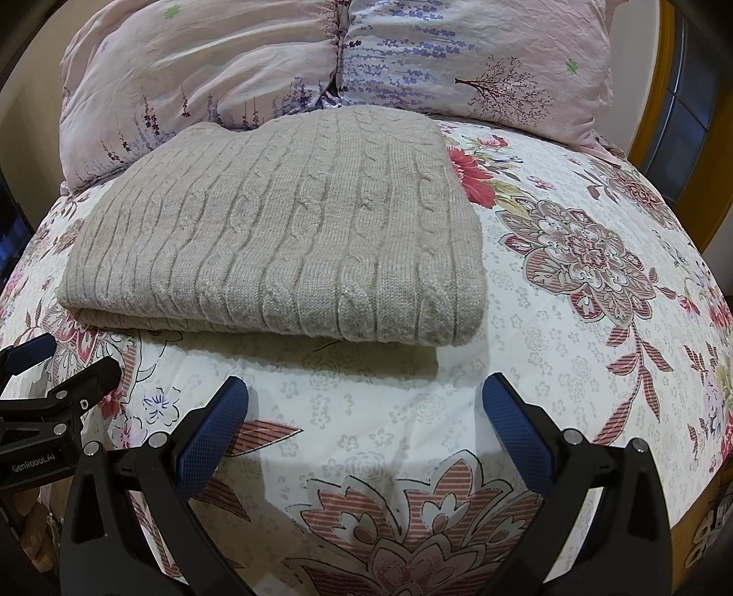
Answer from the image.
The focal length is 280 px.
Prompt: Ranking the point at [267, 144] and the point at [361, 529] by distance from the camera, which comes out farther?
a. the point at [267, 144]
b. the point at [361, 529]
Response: a

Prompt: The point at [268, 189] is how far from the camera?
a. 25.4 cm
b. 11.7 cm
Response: b

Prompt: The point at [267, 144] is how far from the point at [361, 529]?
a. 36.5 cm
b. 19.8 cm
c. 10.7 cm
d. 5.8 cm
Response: b

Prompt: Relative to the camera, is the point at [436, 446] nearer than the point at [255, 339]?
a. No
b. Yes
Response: b

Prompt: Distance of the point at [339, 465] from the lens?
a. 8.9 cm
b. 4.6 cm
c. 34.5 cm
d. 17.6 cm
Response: a

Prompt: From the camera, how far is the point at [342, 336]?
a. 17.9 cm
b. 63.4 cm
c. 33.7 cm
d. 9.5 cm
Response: d

